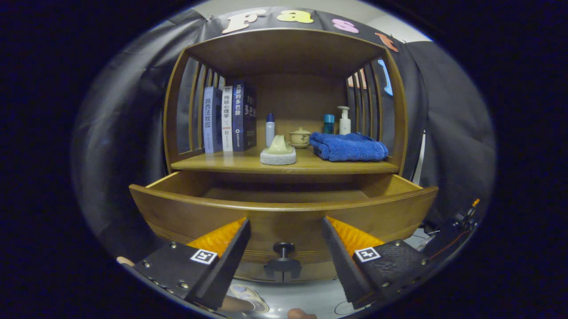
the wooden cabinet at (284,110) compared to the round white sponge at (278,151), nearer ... The round white sponge
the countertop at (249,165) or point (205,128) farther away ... Point (205,128)
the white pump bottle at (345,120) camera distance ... 0.483 m
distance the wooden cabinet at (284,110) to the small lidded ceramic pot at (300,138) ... 0.185 m
